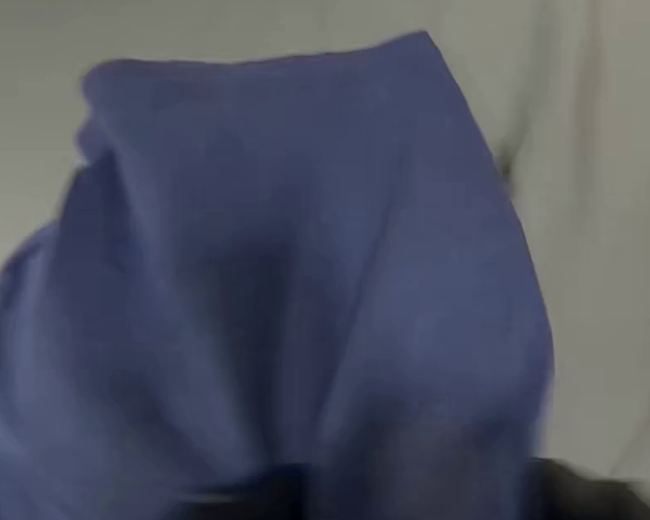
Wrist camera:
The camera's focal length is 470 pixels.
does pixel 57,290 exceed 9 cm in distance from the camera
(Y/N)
Y.
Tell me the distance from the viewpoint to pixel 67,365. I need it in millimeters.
130 mm.
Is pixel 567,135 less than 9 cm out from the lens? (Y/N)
N.
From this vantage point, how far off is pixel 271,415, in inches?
4.7 in.
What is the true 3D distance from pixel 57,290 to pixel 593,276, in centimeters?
16.7 cm.
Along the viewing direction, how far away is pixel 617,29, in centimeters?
18.0 cm.
